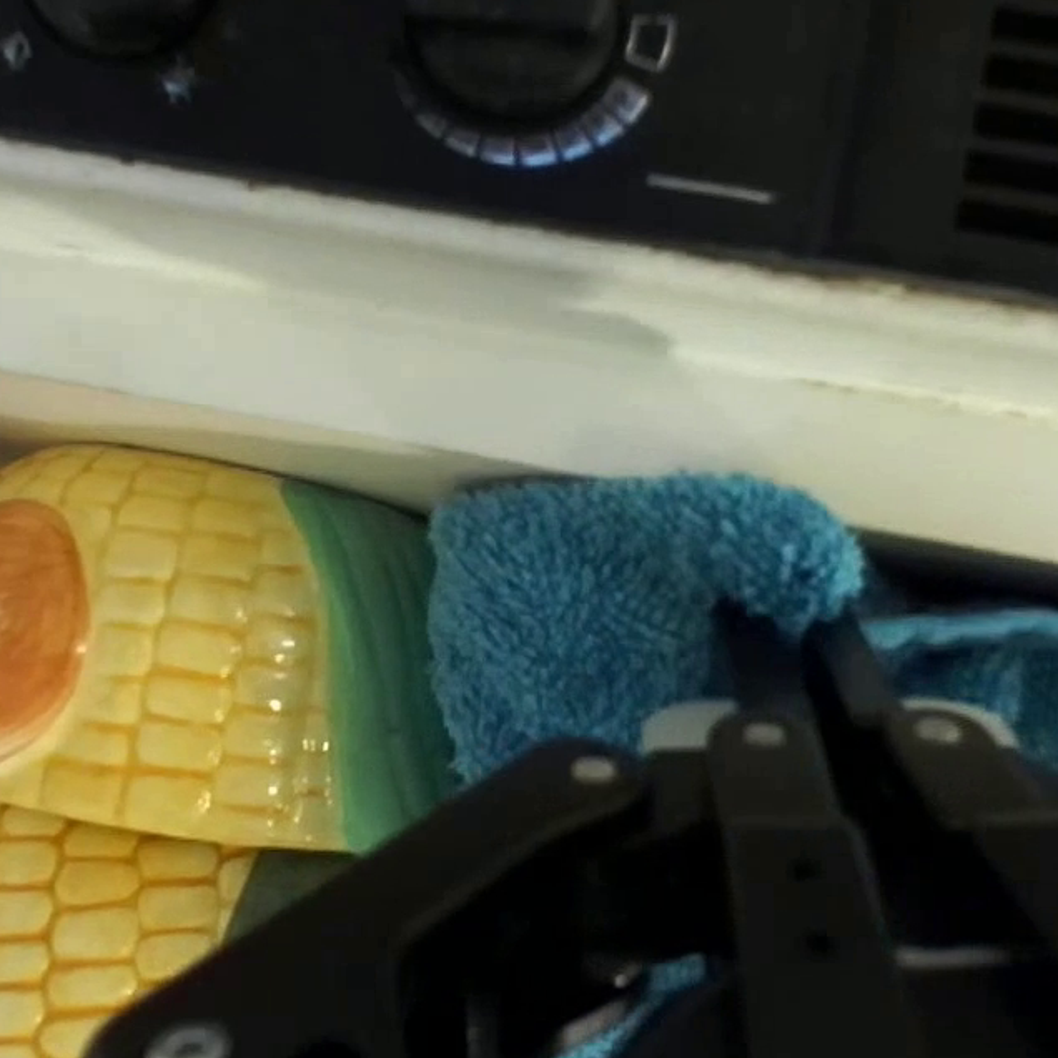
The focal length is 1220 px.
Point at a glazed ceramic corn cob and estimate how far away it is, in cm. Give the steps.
Pixel: (135, 651)
Endpoints: (129, 827), (182, 459)
Apparent size = √((182 − 129)² + (827 − 459)²) = 372 px
True size ≈ 6.5 cm
Distance = focal length × true size ÷ apparent size = 1220 × 6.5 ÷ 372 = 21.3 cm
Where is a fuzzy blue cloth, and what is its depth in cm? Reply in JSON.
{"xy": [586, 568], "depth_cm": 16.9}
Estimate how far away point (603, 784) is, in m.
0.116
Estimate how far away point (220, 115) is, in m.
0.154
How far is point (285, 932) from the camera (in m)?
0.097
